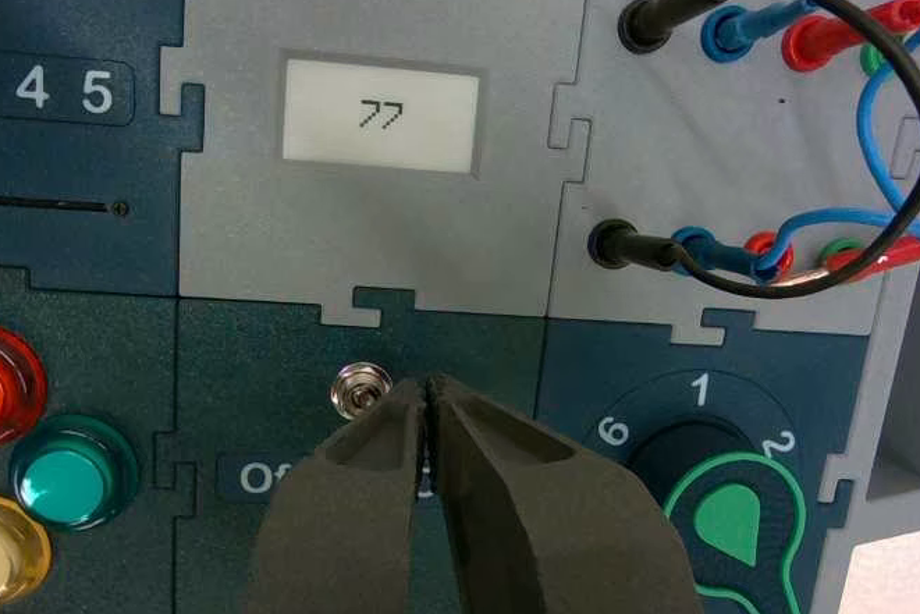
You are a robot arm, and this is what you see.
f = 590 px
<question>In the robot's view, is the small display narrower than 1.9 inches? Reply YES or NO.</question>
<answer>YES</answer>
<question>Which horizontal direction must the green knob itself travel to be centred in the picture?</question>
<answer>left</answer>
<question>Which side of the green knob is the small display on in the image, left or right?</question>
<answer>left</answer>
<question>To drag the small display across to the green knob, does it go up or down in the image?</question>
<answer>down</answer>
